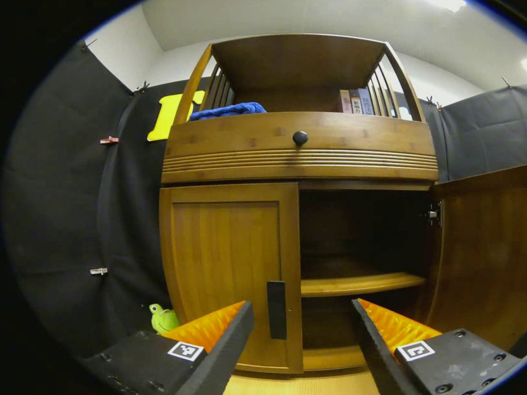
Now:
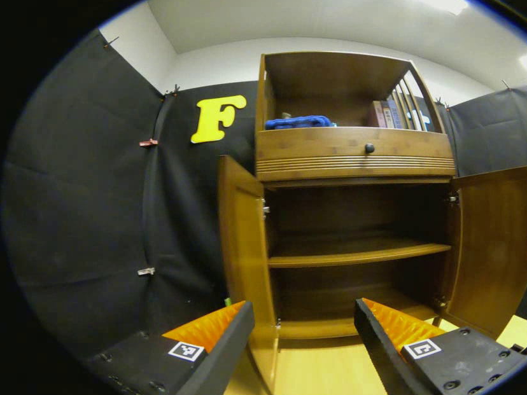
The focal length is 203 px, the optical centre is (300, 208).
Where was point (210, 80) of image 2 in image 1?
[180, 76]
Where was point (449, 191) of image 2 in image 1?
[429, 204]
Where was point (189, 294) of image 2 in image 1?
[141, 298]
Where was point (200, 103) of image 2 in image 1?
[162, 100]
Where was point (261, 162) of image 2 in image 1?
[167, 160]
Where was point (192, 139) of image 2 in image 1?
[148, 137]
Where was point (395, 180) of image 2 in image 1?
[340, 184]
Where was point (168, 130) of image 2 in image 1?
[129, 128]
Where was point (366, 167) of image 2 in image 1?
[296, 165]
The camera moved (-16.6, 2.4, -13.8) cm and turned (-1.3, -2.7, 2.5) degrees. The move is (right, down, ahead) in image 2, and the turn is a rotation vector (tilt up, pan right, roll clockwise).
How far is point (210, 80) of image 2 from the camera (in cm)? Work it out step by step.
Same point in image 1: (180, 76)
Lens distortion: too large to triangulate
Depth by eye: about 97.1 cm
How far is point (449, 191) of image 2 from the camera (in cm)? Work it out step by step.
Same point in image 1: (429, 204)
Lens distortion: too large to triangulate
Depth by eye: about 49.4 cm
